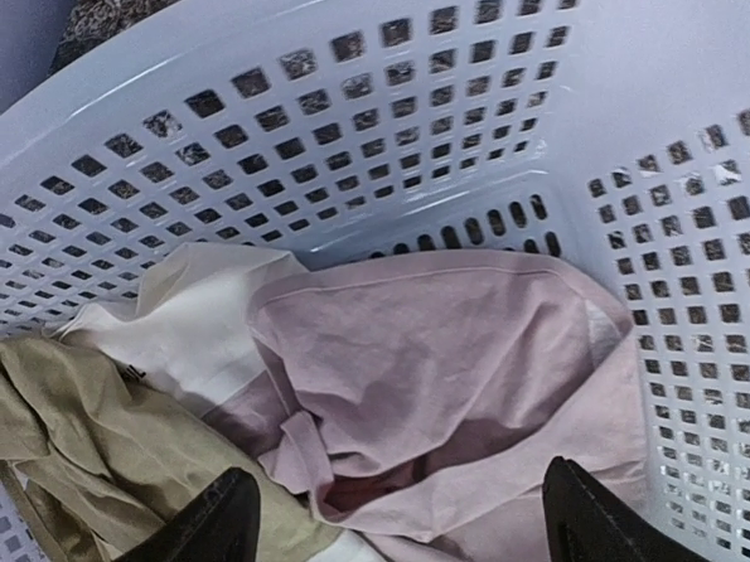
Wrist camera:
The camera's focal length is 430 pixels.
Q: Which sideways nudge to the olive underwear located at (88, 436) is the risky one with the pink underwear located at (441, 373) nearby, right or left from the camera's view? Answer in JSON.
A: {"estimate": "right"}
Q: If the olive underwear located at (88, 436) is the target, which direction of camera turn would worsen the aim, right or left? Answer in JSON.
A: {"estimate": "right"}
